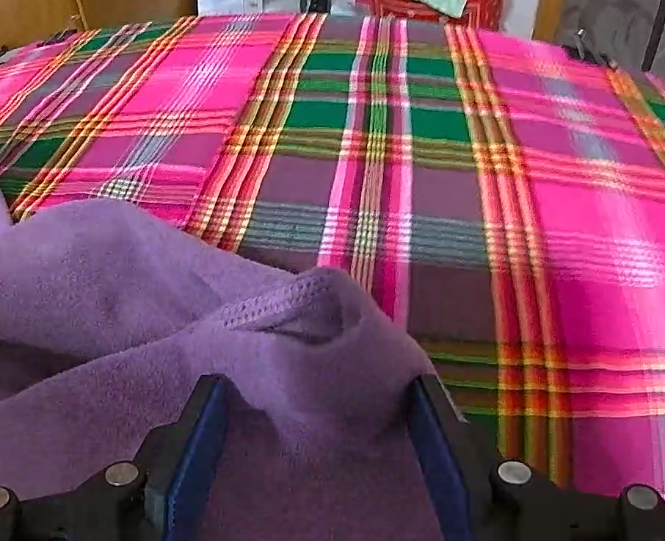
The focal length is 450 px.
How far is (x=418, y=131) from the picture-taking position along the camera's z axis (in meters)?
0.26

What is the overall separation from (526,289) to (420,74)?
19.3 centimetres

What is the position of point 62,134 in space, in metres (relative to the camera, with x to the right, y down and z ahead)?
(-0.196, -0.098, 0.274)

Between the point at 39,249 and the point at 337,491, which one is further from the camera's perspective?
the point at 39,249

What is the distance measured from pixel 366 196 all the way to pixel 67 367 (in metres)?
0.15

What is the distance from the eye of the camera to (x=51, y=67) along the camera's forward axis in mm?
367

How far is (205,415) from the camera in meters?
0.10

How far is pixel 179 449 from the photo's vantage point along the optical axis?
8.4 centimetres

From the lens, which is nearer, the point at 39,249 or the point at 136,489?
the point at 136,489

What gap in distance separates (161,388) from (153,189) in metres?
0.13

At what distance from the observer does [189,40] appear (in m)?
0.36

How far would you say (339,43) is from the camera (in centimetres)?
33.8

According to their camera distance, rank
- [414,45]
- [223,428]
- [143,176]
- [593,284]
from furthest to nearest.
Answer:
1. [414,45]
2. [143,176]
3. [593,284]
4. [223,428]

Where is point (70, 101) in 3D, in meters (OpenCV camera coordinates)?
(-0.216, -0.140, 0.308)

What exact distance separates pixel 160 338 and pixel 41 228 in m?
0.07

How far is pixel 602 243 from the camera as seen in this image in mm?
198

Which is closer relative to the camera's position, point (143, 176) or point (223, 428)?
point (223, 428)

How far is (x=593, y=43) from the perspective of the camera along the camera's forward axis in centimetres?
119.3

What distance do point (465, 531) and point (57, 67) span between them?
1.621ft

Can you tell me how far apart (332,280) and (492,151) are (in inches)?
6.45

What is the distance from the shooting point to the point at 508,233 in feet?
0.67

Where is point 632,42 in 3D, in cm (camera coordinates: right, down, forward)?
(102.1, -76.5, 112.9)

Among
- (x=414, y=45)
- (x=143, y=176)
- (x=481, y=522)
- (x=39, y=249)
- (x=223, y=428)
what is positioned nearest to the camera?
(x=481, y=522)
